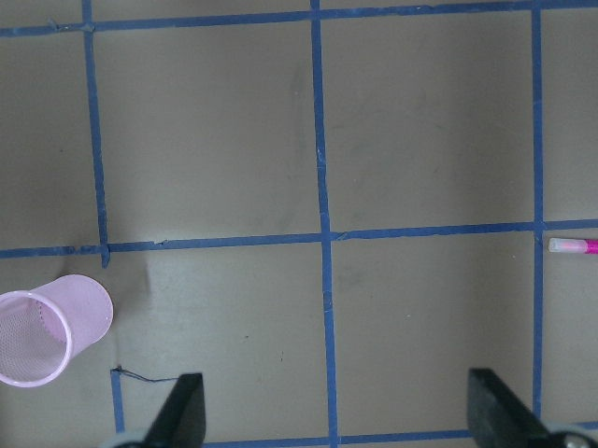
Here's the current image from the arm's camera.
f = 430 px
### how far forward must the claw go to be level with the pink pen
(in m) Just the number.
0.323

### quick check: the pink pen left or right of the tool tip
right

